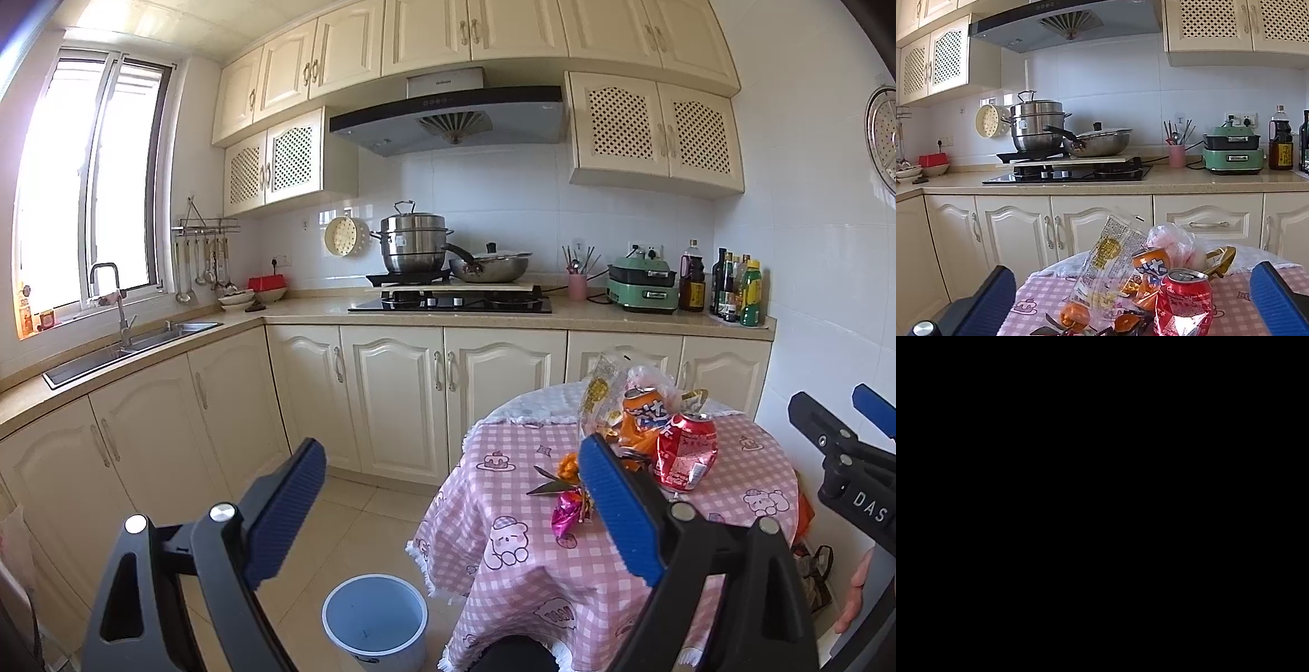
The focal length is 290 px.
How far from the camera would you say the point at (1062, 132) is?
(1) 407.6 centimeters
(2) 215.9 centimeters
(3) 114.4 centimeters
3
Camera-to-crushed red can at (1184, 308) range?
(1) 32.6 centimeters
(2) 63.3 centimeters
1
The point at (993, 78) is further than the point at (903, 210) by how much?
(1) 76.6 centimeters
(2) 48.6 centimeters
2
How far is the point at (1254, 211) from where the picture was taken?
(1) 56.4 centimeters
(2) 93.1 centimeters
(3) 153.8 centimeters
2
